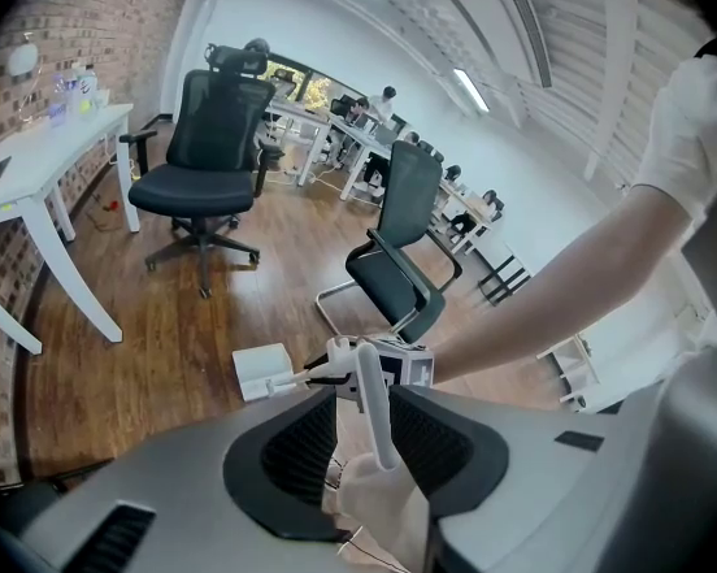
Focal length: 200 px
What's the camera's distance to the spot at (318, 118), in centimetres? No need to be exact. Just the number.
154
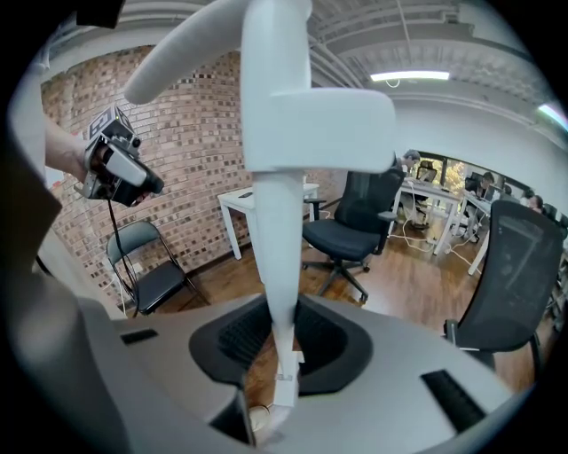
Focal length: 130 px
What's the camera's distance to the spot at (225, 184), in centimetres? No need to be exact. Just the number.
126
